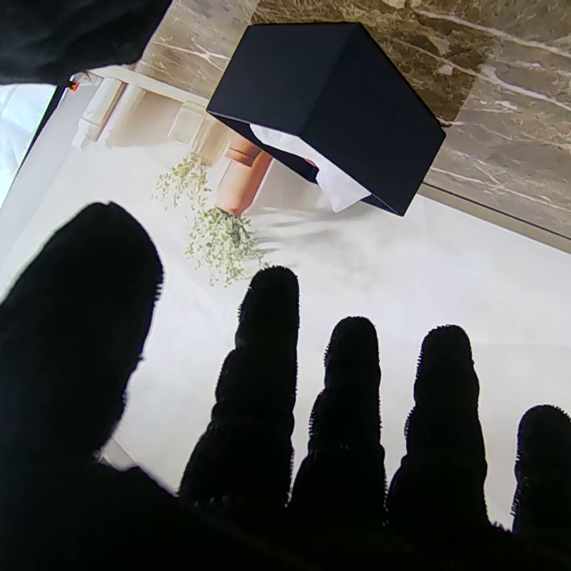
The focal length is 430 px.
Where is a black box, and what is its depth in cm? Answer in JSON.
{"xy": [312, 84], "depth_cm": 26.2}
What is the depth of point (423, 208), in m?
0.61
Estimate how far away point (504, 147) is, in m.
0.32
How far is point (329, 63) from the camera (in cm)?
25.8
